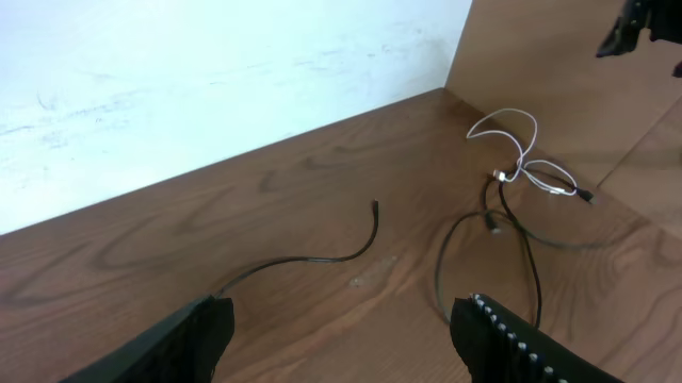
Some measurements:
I need to know which of point (534, 360) and point (60, 350) is farther from the camera. Format: JSON
Answer:
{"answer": "point (60, 350)"}
Which one is closer to the lens, point (552, 280) or point (432, 104), in this image? Format: JSON
Answer:
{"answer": "point (552, 280)"}
Range to point (268, 65)? [cm] Format: JSON
Answer:
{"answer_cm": 53}
depth of point (320, 149)
[cm] Format: JSON
Answer:
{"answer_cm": 65}
how far is point (268, 65) from point (60, 350) in real life
[cm] Format: JSON
Answer:
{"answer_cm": 44}
Point (432, 104) to point (320, 149), how far? [cm] Format: JSON
Answer:
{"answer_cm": 33}
Say whether point (59, 200) is located less than 30 centimetres from the camera that shot this. Format: JSON
Answer:
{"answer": false}
